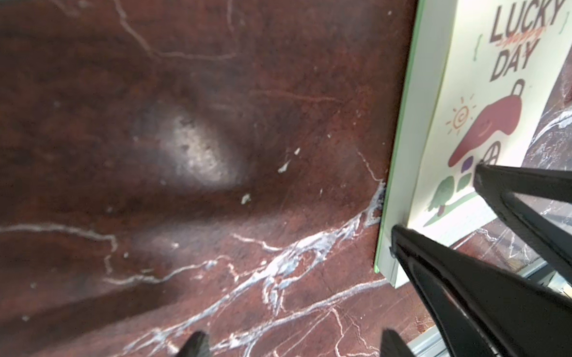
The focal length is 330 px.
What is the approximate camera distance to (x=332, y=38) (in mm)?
92

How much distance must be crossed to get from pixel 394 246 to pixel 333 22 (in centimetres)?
9.4

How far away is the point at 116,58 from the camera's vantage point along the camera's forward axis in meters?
0.067

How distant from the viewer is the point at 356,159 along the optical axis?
0.123 meters

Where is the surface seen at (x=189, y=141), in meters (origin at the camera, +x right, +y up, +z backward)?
(-0.025, 0.009, -0.084)

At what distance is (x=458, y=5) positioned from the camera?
0.297 feet

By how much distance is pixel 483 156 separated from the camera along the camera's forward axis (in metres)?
0.146

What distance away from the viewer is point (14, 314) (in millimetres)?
82

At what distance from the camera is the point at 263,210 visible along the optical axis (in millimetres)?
110

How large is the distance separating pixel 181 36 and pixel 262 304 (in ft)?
0.330

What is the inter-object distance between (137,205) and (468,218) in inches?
6.34

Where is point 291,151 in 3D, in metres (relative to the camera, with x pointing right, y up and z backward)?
(0.002, 0.008, -0.104)

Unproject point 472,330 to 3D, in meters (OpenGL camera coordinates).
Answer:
(0.069, -0.052, -0.121)

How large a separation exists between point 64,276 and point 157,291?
0.026 meters

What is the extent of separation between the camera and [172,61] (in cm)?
7.3

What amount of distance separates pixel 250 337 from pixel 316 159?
0.079 m

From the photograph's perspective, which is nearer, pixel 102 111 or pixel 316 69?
pixel 102 111

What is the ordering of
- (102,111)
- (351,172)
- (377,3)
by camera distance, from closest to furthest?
1. (102,111)
2. (377,3)
3. (351,172)

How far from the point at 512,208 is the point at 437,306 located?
0.179 feet

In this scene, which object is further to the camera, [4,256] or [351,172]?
[351,172]

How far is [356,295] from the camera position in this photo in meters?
0.175

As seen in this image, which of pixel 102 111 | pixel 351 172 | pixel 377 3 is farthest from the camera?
pixel 351 172
